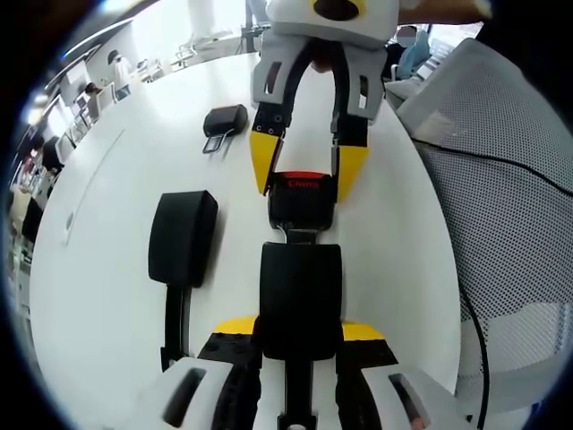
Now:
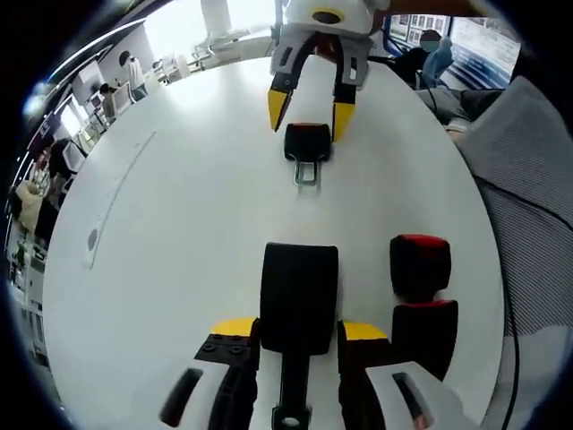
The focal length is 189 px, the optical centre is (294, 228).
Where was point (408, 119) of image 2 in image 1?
hidden
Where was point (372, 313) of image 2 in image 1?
[255, 251]
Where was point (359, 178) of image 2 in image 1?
hidden
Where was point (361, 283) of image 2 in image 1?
[245, 220]
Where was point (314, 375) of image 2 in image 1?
[195, 313]
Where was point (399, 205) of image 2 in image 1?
[303, 153]
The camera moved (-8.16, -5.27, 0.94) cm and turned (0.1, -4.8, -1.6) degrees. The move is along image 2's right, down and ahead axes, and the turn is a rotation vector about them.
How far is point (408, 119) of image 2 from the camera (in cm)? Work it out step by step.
In image 1: hidden, so can't triangulate
Depth ≈ 24.0 cm
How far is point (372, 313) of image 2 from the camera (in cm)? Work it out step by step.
In image 1: (255, 251)
Lens distortion: too large to triangulate
Depth ≈ 13.3 cm
